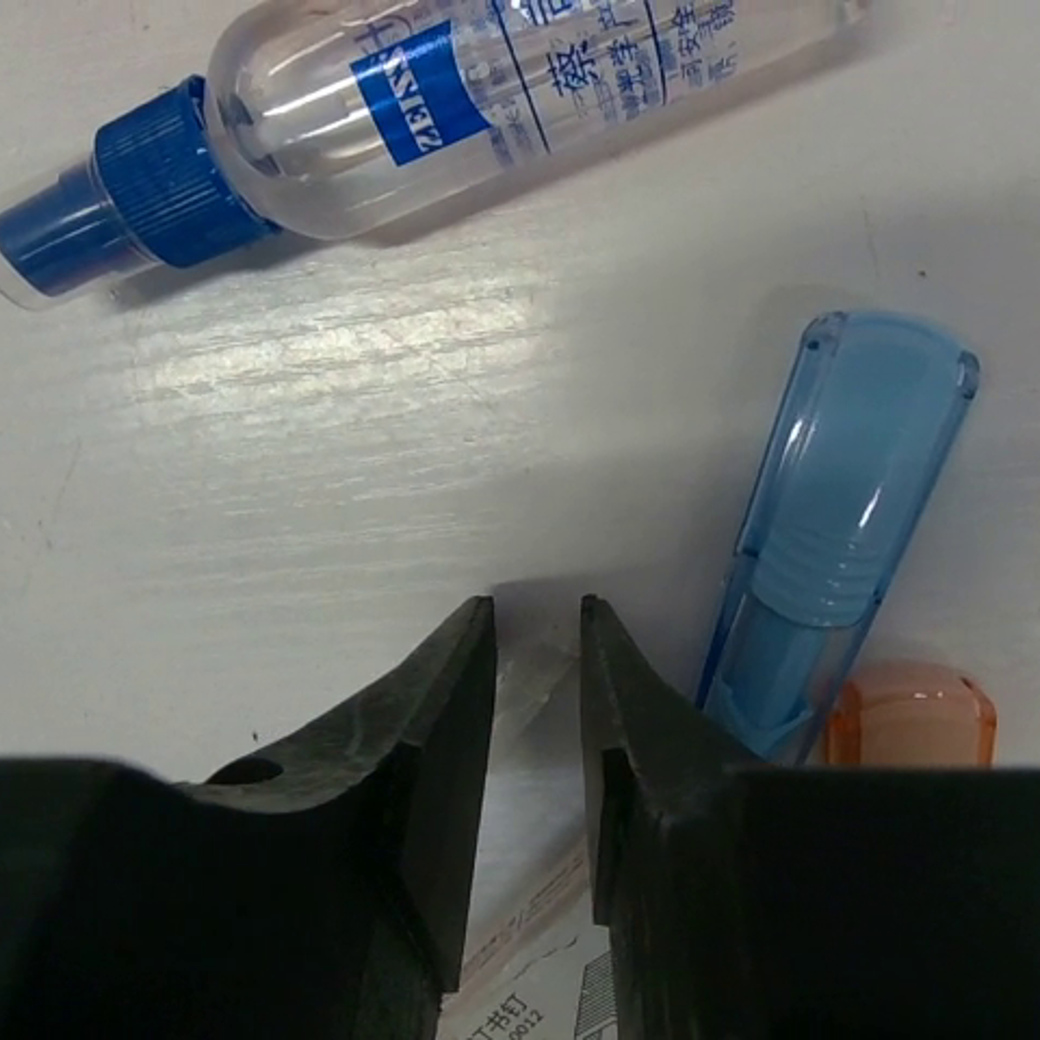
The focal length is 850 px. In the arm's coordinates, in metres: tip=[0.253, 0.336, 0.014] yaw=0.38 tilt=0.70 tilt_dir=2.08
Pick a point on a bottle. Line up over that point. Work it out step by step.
Bottle: pixel (339, 118)
Going straight down, the gripper lands at: (534, 620)
Error right in the image ≈ -0.020 m
Error up in the image ≈ 0.077 m
Image right, in the arm's axes = (cos(yaw), sin(yaw)) = (cos(0.38), sin(0.38)) = (0.929, 0.371)
Image up, in the arm's axes = (-sin(yaw), cos(yaw)) = (-0.371, 0.929)
Move = error right * image right + error up * image up = -0.020 * (0.929, 0.371) + 0.077 * (-0.371, 0.929) = (-0.047, 0.064) m
Goal = tip + move = (0.253, 0.336) + (-0.047, 0.064) = (0.206, 0.400) m
Distance to move = sqrt((-0.047)^2 + 0.064^2) = 0.079 m
Lined up before moving (within 0.02 m)? 0.079 >= 0.02, so no
